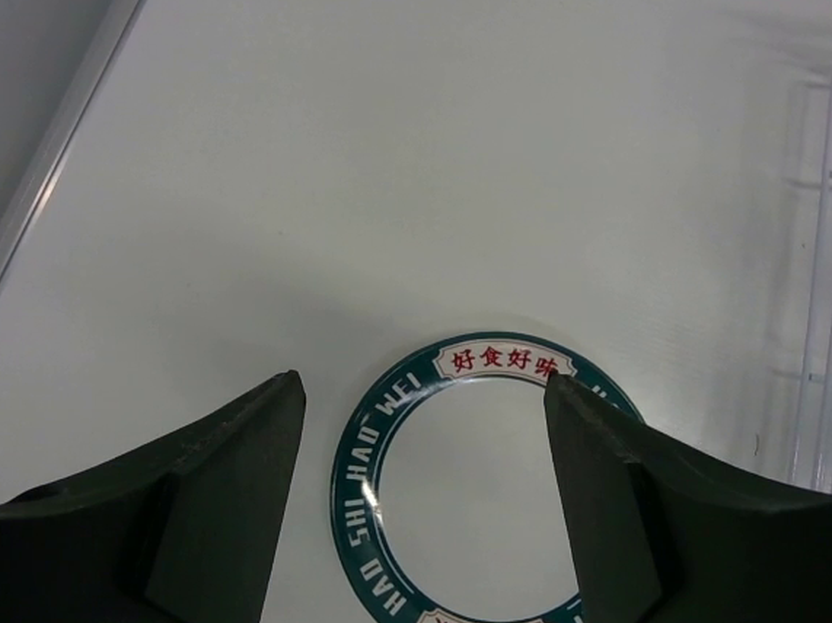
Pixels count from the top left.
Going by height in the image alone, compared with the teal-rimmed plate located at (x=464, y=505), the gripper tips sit higher.
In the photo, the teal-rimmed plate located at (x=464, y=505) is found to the right of the gripper.
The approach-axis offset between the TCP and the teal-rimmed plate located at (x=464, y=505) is 0.040 m.
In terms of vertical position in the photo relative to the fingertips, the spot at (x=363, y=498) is further down.
